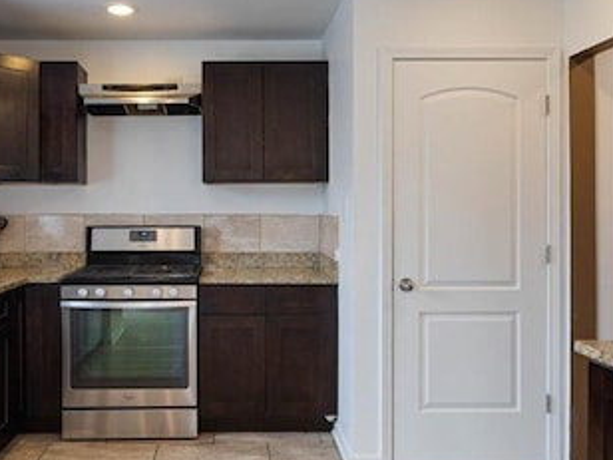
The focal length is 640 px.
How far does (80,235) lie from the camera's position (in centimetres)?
430

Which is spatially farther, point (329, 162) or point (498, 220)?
point (329, 162)

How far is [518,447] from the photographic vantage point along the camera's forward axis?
349 cm

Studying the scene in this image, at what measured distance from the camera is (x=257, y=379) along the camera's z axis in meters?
3.85

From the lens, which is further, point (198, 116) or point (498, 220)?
point (198, 116)

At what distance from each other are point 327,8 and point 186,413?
2.52 meters

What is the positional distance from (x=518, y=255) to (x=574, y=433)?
37.2 inches

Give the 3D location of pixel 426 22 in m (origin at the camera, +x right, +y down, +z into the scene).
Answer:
(0.61, -1.07, 3.34)

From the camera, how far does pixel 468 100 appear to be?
337 cm

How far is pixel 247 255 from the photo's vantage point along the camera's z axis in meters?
4.44

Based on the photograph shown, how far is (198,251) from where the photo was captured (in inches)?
171

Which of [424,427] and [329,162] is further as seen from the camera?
[329,162]

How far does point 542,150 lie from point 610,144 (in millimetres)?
316

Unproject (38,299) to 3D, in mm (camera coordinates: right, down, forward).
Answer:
(-1614, 420, 3688)

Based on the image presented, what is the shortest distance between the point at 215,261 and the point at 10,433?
5.48ft

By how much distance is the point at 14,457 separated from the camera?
3.38 m

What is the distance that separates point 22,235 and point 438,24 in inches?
118

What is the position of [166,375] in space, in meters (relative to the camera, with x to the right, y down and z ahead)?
(-0.84, 0.86, 3.75)

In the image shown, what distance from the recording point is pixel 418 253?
3372mm

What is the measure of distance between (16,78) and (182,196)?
133 centimetres

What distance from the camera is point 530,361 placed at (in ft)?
11.4
